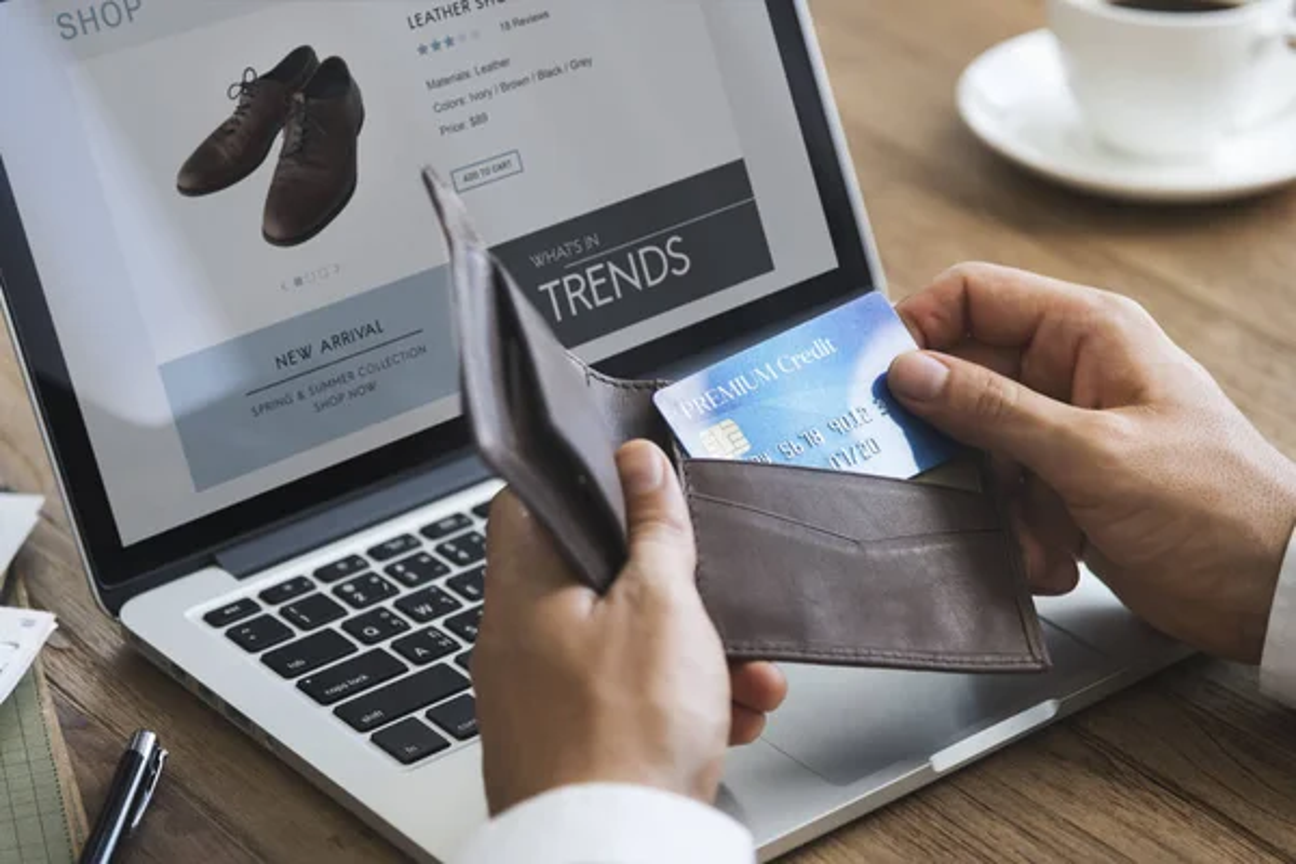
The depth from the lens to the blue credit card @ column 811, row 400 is 807 millimeters.
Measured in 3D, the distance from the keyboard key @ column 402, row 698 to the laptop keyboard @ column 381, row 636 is 33 millimeters.
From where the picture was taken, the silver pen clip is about 813 millimeters away.
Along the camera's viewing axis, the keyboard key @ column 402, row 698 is 823 millimeters out.
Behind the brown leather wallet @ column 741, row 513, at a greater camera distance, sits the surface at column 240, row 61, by 120 millimeters.
